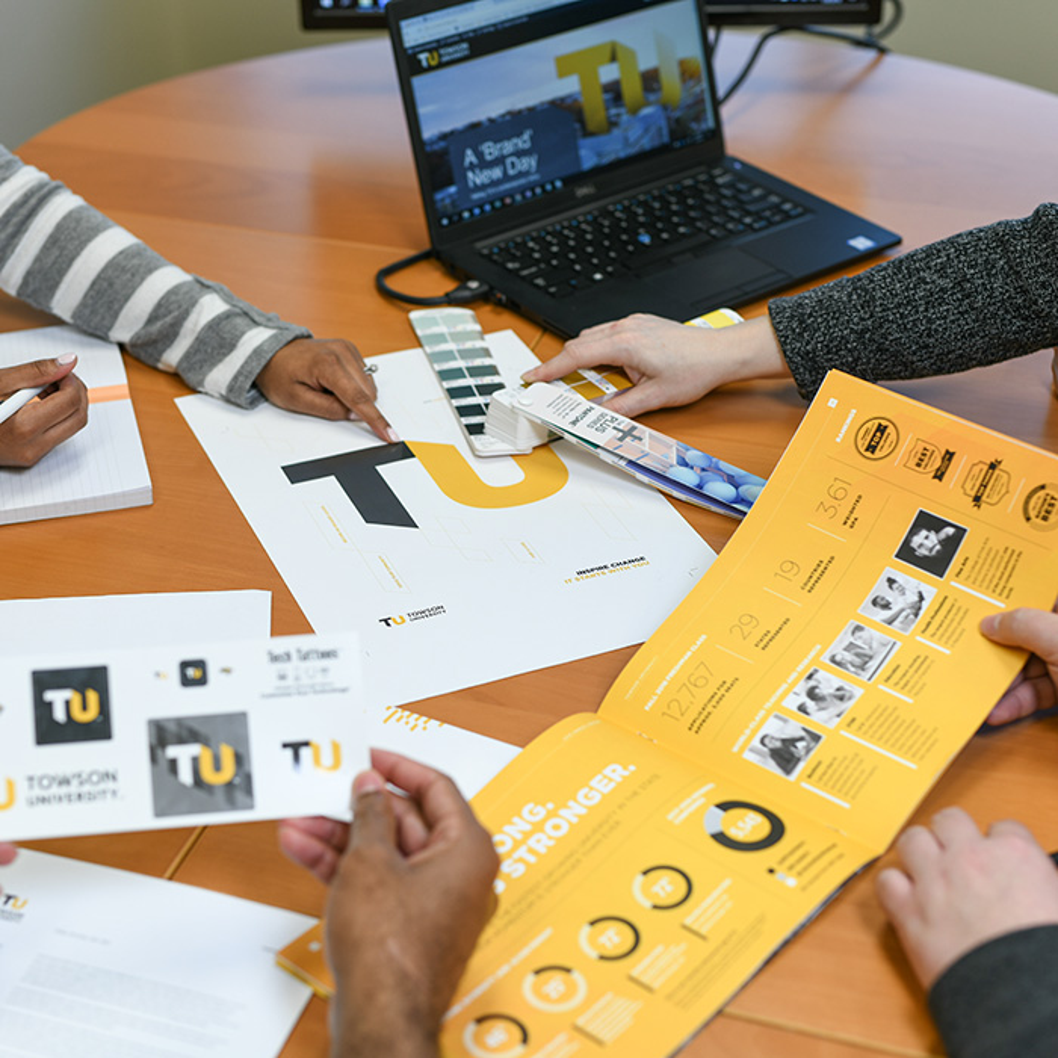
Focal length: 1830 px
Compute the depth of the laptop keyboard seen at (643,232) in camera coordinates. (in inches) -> around 61 in
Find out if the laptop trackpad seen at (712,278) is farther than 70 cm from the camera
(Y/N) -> Y
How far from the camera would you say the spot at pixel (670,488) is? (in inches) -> around 51 in
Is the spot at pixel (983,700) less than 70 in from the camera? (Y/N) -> Y
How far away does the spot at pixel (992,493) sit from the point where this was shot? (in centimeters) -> around 118 cm
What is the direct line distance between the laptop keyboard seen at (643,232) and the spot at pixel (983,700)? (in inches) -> around 23 in
